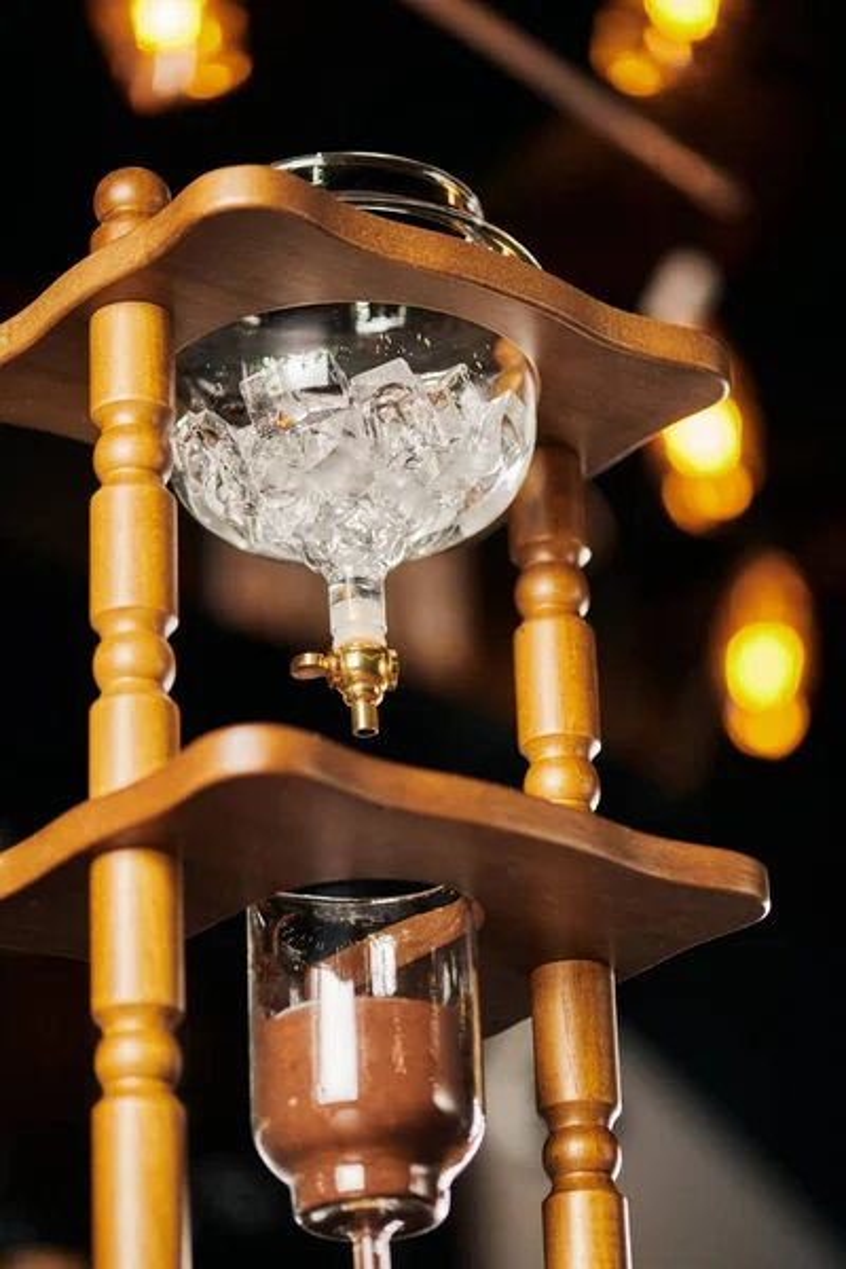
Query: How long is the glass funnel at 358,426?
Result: Looks like 0.27 m.
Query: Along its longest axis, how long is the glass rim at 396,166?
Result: Approximately 0.11 m.
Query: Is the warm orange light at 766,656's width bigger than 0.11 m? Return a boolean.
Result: false
